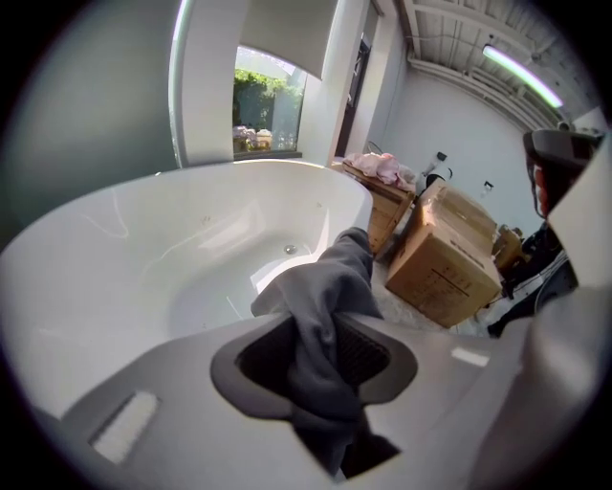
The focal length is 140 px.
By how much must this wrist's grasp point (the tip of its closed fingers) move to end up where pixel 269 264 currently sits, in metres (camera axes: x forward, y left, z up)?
(0.589, 0.208, -0.051)

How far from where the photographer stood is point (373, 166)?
2.314 feet

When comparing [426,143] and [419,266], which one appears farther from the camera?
[426,143]

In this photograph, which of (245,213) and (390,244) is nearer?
(245,213)

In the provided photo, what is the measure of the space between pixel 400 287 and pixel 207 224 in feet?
3.474

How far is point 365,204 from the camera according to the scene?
417 mm

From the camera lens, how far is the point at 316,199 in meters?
0.763

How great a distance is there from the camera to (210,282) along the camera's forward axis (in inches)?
21.25

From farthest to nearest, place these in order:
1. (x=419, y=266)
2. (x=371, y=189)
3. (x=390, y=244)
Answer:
(x=390, y=244) → (x=371, y=189) → (x=419, y=266)

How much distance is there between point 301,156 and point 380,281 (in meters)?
1.247

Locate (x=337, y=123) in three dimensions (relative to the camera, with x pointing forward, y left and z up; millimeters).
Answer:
(923, -217, 939)

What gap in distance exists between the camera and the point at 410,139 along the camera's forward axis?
2025 millimetres

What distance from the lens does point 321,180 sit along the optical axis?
0.714 meters

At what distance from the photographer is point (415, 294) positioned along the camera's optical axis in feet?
2.328

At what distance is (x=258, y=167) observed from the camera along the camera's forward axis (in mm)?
612

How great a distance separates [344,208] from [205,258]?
65.9 centimetres

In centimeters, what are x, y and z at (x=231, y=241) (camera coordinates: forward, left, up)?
(65.0, 37.6, 1.0)

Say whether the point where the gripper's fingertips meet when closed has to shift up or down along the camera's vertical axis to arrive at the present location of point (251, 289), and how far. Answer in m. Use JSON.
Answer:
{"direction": "down", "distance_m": 0.145}

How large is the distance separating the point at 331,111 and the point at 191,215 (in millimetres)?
1179

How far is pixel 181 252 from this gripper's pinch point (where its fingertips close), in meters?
0.624

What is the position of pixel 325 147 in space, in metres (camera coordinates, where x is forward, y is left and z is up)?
(1.062, -0.135, 0.798)

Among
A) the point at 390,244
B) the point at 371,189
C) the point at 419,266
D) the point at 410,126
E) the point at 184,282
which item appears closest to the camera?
the point at 184,282

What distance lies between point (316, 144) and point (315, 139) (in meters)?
0.042

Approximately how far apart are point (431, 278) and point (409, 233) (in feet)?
1.164

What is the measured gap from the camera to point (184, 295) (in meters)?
0.463

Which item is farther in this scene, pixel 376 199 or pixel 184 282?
pixel 376 199

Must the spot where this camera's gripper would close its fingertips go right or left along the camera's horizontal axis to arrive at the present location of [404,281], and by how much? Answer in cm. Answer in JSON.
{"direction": "right", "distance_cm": 54.2}
